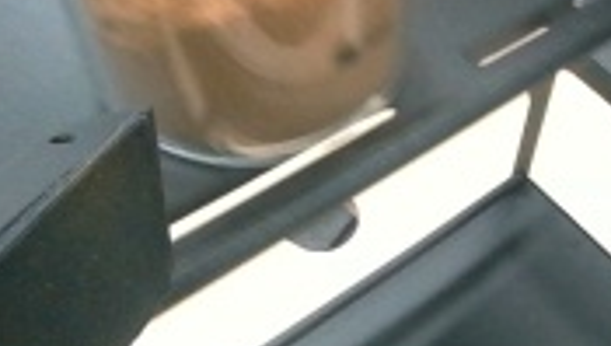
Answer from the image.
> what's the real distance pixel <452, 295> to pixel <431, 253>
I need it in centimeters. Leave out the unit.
3.0
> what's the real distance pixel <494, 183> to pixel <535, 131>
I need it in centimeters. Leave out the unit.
4.6
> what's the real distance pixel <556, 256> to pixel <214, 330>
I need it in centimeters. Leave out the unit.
20.3
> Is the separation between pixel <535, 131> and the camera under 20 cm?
no
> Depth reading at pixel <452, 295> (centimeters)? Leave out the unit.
44.3
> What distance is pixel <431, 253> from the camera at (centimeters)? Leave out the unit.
46.0
